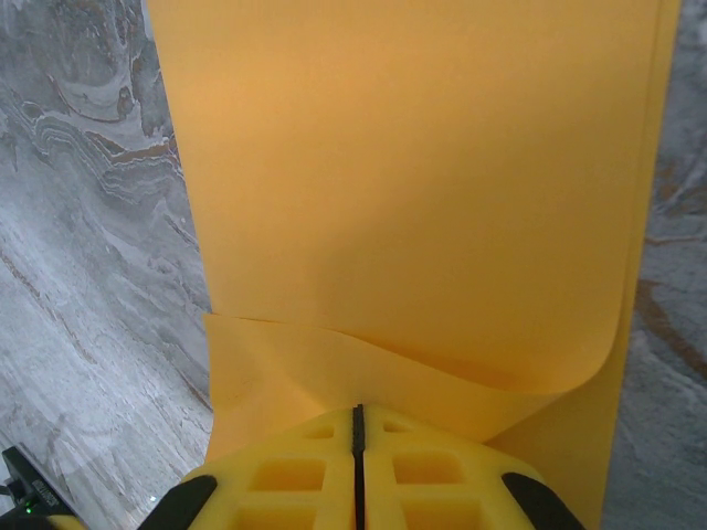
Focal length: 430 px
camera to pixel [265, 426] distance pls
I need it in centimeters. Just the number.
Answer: 12.0
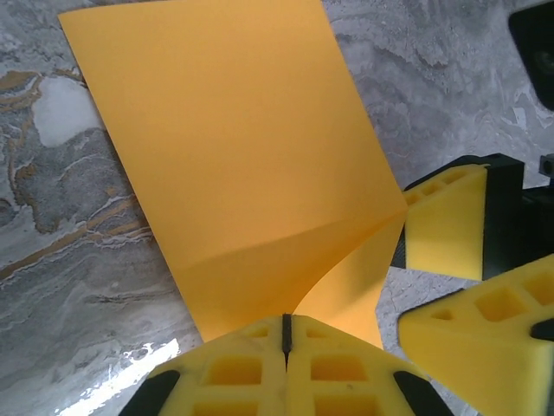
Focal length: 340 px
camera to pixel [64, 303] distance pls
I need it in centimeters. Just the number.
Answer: 9.5
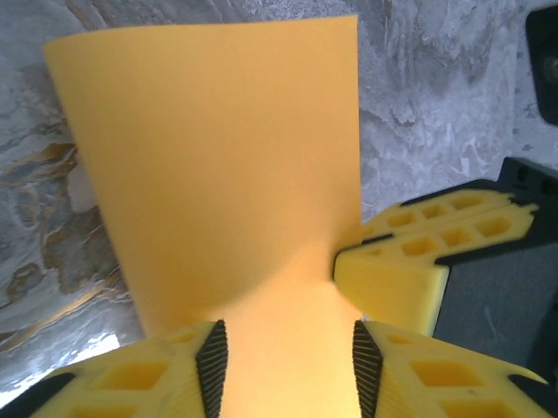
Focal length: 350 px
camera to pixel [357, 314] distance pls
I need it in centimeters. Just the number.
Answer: 14.0
